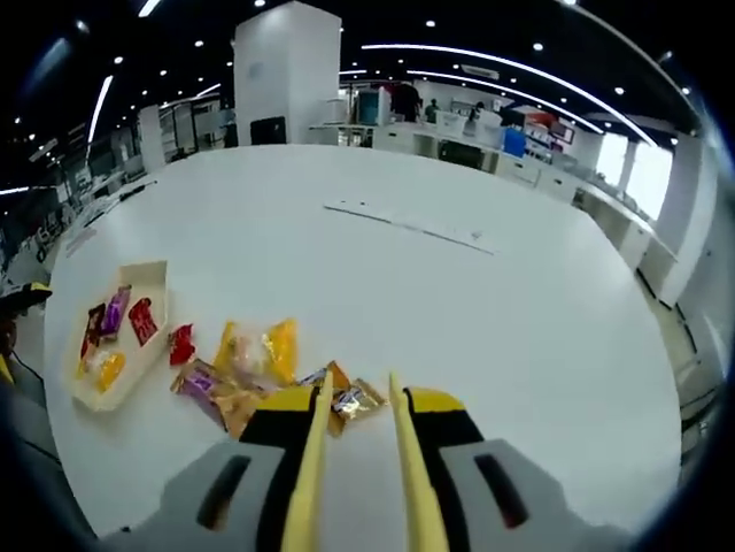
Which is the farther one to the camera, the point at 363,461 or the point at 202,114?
the point at 202,114

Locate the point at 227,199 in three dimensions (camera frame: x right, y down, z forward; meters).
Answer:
(-0.300, -0.184, 0.455)

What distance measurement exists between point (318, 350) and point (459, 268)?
0.645 feet

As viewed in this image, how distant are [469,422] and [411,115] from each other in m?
4.314

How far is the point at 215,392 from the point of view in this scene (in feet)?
0.427

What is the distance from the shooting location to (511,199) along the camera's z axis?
0.528m

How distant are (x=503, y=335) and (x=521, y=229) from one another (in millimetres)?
298

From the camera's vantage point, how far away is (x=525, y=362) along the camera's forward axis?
0.586 ft

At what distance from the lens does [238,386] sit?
142mm

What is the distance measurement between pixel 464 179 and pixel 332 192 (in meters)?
0.396

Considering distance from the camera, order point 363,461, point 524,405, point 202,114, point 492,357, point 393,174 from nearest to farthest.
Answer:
point 363,461, point 524,405, point 492,357, point 393,174, point 202,114

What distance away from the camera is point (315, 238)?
32.4 cm

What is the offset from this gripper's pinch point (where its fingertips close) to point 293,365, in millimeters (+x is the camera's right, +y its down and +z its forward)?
(-65, 8, 45)

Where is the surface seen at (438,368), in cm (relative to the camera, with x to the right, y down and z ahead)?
(6.1, 7.0, 18.1)

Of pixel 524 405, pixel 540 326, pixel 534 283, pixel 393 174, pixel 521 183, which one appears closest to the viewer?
pixel 524 405

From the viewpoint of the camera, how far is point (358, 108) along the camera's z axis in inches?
77.96

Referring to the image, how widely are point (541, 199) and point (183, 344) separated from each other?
35.39 inches

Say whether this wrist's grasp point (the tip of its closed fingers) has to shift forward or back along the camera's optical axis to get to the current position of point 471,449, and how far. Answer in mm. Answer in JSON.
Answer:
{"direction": "back", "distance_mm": 71}

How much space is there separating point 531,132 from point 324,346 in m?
5.881

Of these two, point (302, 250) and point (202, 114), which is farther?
point (202, 114)

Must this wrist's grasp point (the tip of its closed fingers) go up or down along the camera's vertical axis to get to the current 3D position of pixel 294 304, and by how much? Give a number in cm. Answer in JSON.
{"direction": "up", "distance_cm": 3.4}

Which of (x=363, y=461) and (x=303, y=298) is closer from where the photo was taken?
(x=363, y=461)

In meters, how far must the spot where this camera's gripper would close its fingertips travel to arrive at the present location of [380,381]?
0.048

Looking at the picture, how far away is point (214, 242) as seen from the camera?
0.317 metres

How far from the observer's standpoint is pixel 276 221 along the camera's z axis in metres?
0.364

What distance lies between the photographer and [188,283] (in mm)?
245

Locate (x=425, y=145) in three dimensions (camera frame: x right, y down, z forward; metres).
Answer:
(0.674, -1.475, 2.244)
